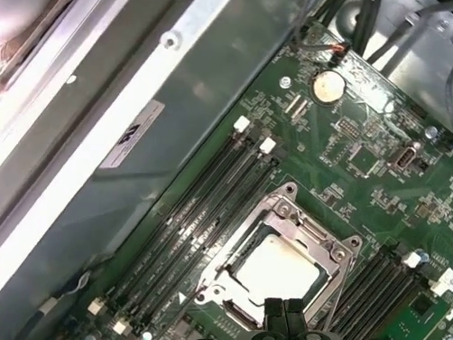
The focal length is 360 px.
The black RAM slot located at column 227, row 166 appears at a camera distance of 23 cm.
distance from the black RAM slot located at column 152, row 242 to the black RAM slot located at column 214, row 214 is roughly 5 cm
